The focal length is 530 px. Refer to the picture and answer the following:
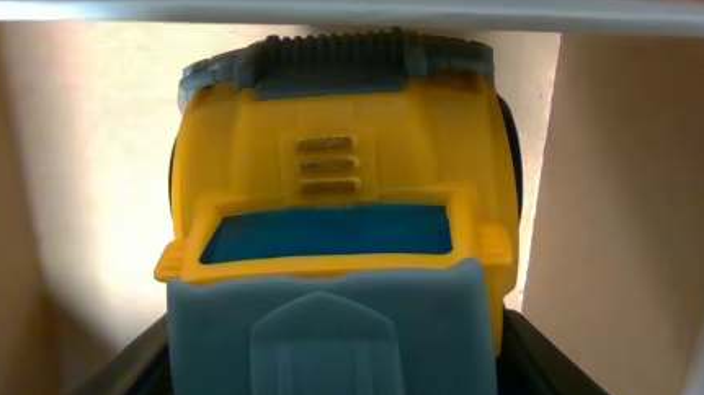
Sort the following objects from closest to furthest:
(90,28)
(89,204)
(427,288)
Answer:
(427,288) < (90,28) < (89,204)

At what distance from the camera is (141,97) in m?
0.171

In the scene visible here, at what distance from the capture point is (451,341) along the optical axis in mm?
68

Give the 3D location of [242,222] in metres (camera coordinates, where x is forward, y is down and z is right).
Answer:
(0.075, 0.003, -0.015)

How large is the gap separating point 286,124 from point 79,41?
0.410 ft

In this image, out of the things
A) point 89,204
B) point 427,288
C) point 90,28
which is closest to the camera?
point 427,288

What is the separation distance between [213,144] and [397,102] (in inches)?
1.12

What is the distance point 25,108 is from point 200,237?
140 mm

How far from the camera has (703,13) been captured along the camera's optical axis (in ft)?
0.515

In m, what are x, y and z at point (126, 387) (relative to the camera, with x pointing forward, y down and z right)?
(0.072, 0.025, -0.030)

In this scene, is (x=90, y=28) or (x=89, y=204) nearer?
(x=90, y=28)

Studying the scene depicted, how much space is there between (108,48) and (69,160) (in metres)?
0.044

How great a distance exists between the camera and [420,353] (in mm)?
68

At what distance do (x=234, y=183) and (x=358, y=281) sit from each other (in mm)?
24

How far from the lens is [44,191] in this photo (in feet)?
0.611

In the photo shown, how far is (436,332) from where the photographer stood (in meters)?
0.068

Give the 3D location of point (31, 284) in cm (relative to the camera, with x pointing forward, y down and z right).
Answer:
(19.5, 3.2, -11.8)

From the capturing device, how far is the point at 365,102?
0.079 metres

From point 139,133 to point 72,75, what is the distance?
28 millimetres

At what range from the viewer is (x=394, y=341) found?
67mm

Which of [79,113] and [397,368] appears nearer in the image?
[397,368]

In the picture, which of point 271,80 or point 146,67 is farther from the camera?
point 146,67

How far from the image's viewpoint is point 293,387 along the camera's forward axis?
0.218ft
